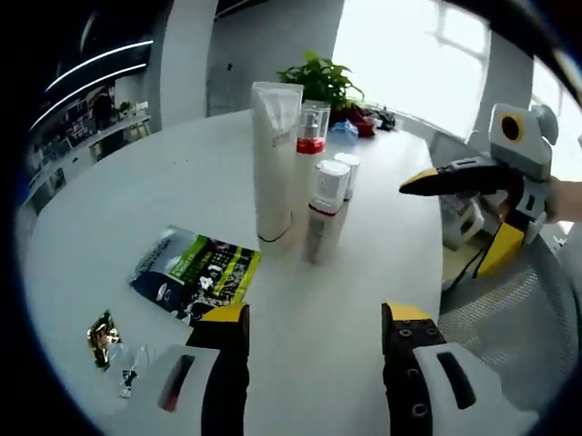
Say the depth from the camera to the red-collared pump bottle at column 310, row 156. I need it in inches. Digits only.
7.4
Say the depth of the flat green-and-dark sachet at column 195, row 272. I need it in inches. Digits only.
7.5
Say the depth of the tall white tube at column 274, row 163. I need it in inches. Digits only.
5.9
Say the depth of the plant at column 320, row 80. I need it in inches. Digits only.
26.4
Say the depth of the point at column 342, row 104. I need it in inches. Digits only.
30.5
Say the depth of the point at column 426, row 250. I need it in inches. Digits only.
10.9
